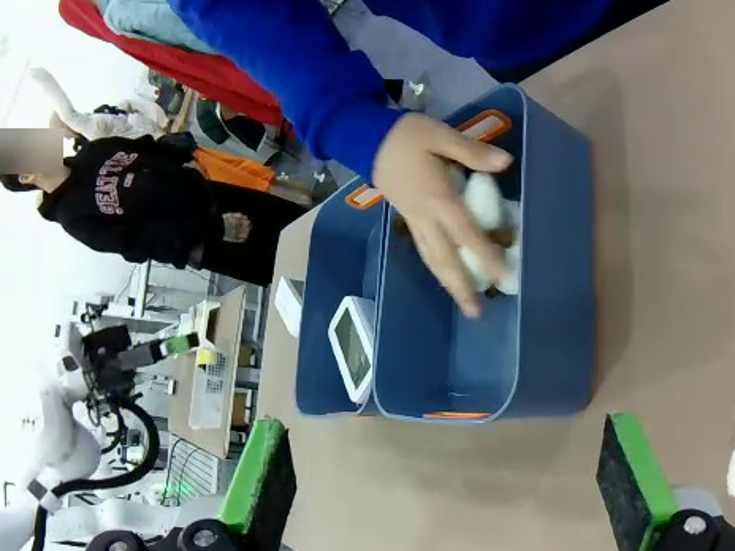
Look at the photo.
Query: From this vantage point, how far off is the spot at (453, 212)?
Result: About 43 cm
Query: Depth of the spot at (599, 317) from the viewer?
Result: About 43 cm
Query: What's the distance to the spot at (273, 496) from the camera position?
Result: About 12 cm
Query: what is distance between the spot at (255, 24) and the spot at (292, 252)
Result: About 61 cm
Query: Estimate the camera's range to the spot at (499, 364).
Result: About 52 cm
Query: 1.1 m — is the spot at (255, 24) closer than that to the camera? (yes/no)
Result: Yes
